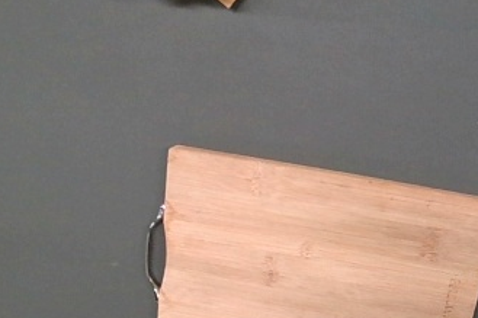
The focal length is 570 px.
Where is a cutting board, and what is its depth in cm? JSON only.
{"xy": [323, 295], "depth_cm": 58.8}
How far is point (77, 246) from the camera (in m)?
0.609
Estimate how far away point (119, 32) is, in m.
0.539
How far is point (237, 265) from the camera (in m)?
0.589
